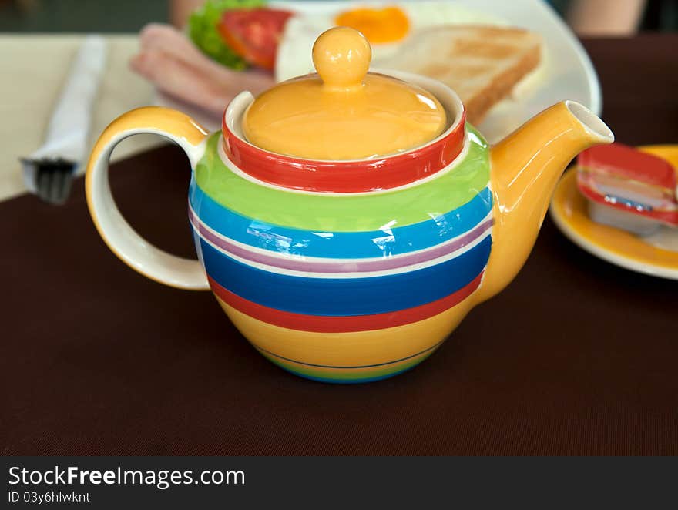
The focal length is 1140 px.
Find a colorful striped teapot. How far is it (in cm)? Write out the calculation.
Pixel: (348, 213)
Opposite edges: (98, 229), (610, 140)
Apparent span = sqrt((610 - 98)**2 + (229 - 140)**2) = 520 px
Actual span ~ 20.3 cm
Depth = focal length * actual span / apparent span = 1140 * 20.3 / 520 = 44.5 cm
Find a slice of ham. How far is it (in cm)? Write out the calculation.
Pixel: (192, 71)
Opposite edges: (141, 49), (263, 91)
Apparent span = sqrt((263 - 141)**2 + (91 - 49)**2) = 129 px
Actual span ~ 7.5 cm
Depth = focal length * actual span / apparent span = 1140 * 7.5 / 129 = 66.3 cm
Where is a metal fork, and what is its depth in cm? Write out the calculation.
Pixel: (67, 128)
Opposite edges: (42, 199), (98, 35)
Apparent span = sqrt((98 - 42)**2 + (199 - 35)**2) = 173 px
Actual span ~ 9.5 cm
Depth = focal length * actual span / apparent span = 1140 * 9.5 / 173 = 62.6 cm
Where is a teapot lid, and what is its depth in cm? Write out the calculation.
Pixel: (343, 107)
Opposite edges: (246, 112), (441, 105)
Apparent span = sqrt((441 - 246)**2 + (112 - 105)**2) = 195 px
Actual span ~ 7.6 cm
Depth = focal length * actual span / apparent span = 1140 * 7.6 / 195 = 44.4 cm
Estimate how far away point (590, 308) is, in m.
0.512
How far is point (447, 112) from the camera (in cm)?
46.0
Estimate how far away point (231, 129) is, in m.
0.448
